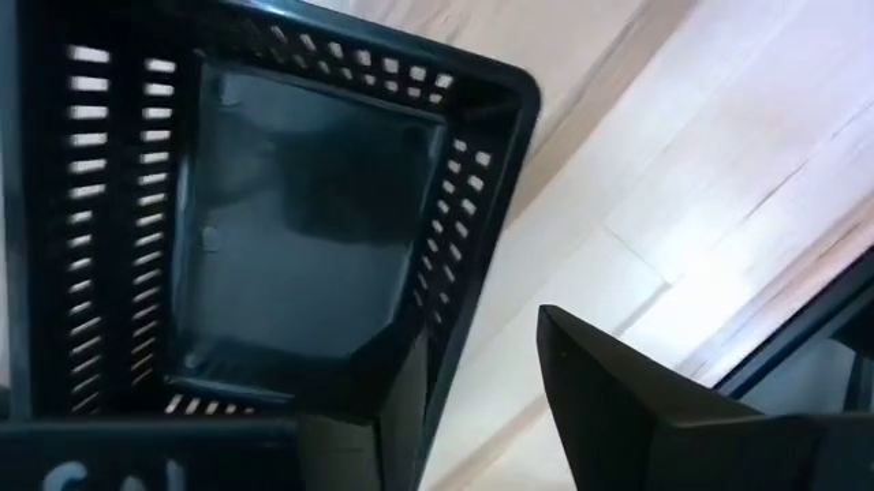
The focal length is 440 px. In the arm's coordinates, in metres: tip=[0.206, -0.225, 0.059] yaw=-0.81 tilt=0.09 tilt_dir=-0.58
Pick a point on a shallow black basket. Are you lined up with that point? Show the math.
Shallow black basket: at (275, 232)
Where the gripper would land: (476, 312)
Error right in the image ~ -0.066 m
Error up in the image ~ 0.008 m
Image right, in the arm's axes = (cos(yaw), sin(yaw)) = (cos(-0.81), sin(-0.81)) = (0.689, -0.724)
Image up, in the arm's axes = (-sin(yaw), cos(yaw)) = (0.724, 0.689)
Move = error right * image right + error up * image up = -0.066 * (0.689, -0.724) + 0.008 * (0.724, 0.689) = (-0.040, 0.053) m
Target = tip + move = (0.206, -0.225) + (-0.040, 0.053) = (0.166, -0.172) m
Length of the move = sqrt((-0.040)**2 + 0.053**2) = 0.066 m
Lined up (within 0.02 m)? 0.066 >= 0.02, so no
